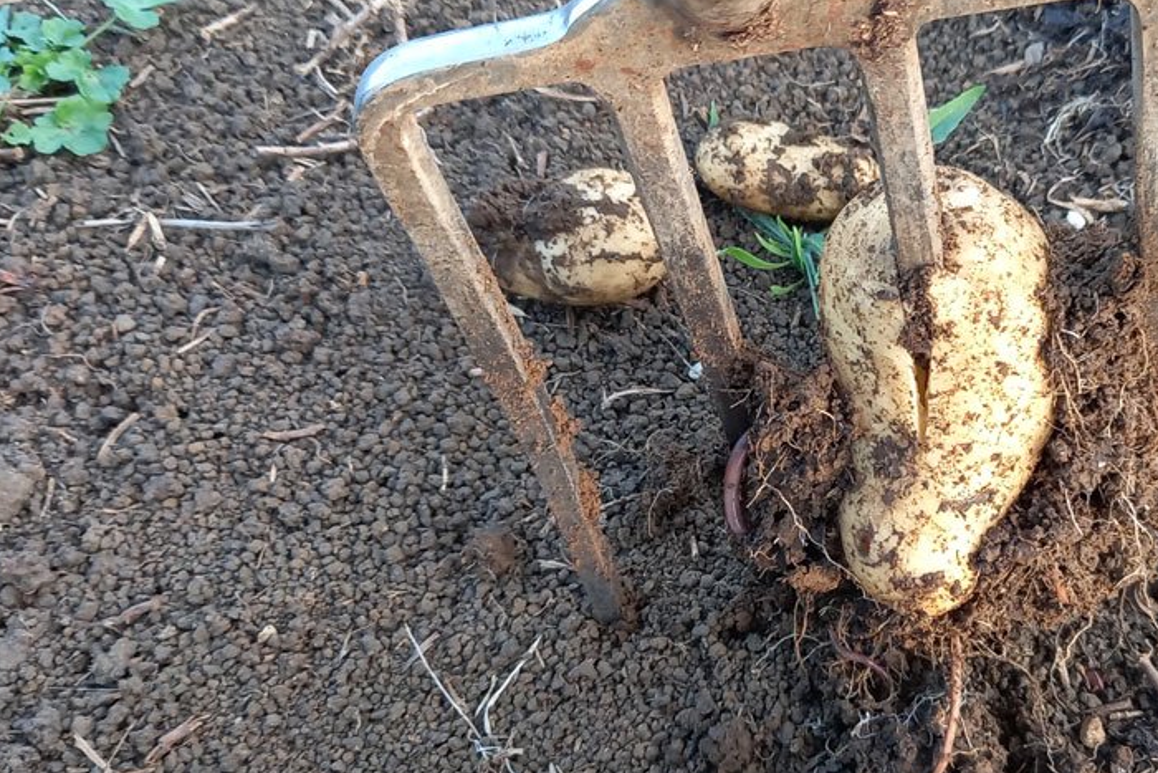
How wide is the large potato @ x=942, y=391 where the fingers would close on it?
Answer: I'd say 2.1in.
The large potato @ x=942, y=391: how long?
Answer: Around 4.3in, longest side.
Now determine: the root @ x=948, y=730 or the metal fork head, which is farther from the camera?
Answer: It's the root.
